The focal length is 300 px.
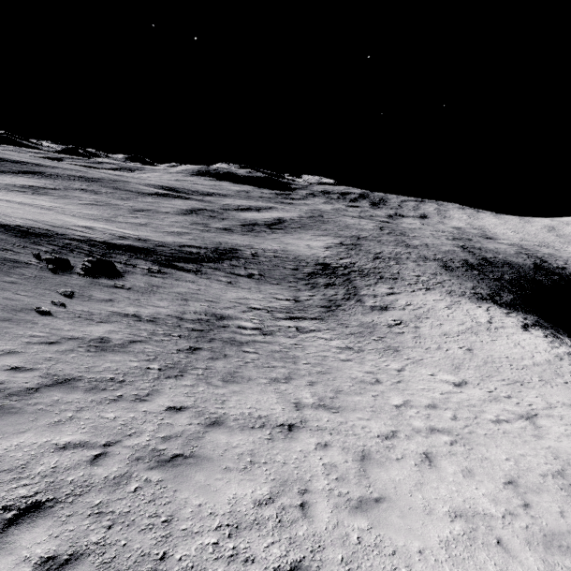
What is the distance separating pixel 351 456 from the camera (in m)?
7.99

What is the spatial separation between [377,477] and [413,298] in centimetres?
2944

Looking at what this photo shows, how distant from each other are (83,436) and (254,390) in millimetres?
5339

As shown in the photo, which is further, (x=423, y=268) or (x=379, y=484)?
(x=423, y=268)

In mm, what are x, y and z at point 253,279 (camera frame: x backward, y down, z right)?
(-30385, -611, -3273)

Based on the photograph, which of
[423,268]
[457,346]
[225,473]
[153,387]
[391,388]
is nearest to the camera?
[225,473]

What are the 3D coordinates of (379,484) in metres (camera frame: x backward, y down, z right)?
(-7.10, 4.76, 2.25)

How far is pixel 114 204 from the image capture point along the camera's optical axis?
5601 centimetres

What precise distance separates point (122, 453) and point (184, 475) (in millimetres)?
1368

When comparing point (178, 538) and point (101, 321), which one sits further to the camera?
point (101, 321)

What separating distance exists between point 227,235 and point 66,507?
45.8 metres

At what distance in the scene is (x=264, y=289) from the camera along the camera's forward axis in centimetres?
2818

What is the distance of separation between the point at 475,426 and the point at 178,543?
1121 cm

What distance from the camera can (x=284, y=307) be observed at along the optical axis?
24.6 metres

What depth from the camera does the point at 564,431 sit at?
11.9 meters

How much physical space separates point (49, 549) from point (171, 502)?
1.73m

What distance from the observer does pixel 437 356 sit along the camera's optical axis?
19.9 m

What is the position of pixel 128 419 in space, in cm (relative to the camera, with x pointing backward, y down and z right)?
(-709, 320, -373)

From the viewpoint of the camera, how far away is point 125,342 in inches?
452

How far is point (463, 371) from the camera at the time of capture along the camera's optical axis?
702 inches

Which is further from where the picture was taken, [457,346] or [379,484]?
[457,346]

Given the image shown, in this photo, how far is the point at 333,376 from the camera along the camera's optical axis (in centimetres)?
1376

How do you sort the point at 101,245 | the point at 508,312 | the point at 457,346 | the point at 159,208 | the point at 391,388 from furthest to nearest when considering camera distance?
the point at 159,208, the point at 508,312, the point at 101,245, the point at 457,346, the point at 391,388
